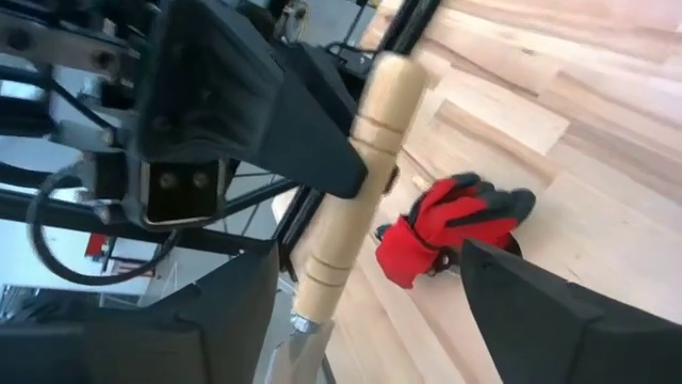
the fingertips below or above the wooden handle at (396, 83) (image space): Below.
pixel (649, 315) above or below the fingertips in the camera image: Below.
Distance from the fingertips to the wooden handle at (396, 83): 5.2 centimetres.
